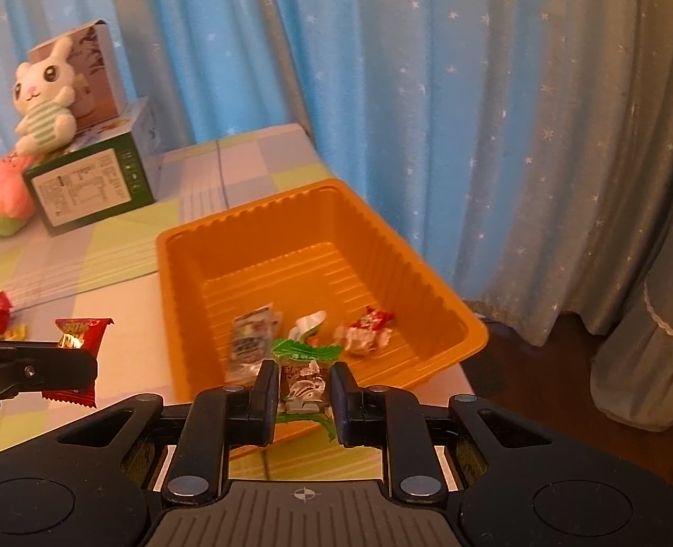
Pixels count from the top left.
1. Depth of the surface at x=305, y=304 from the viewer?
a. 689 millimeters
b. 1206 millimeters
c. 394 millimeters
c.
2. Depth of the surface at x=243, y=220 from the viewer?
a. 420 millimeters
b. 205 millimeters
a.
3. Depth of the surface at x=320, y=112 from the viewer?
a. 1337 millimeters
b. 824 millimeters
b.
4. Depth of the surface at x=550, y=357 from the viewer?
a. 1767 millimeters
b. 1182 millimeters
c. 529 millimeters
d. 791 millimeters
b.
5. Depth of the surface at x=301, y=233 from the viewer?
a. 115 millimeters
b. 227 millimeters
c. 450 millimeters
c.
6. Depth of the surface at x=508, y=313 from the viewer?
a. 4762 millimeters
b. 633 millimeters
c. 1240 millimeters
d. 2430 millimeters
c.
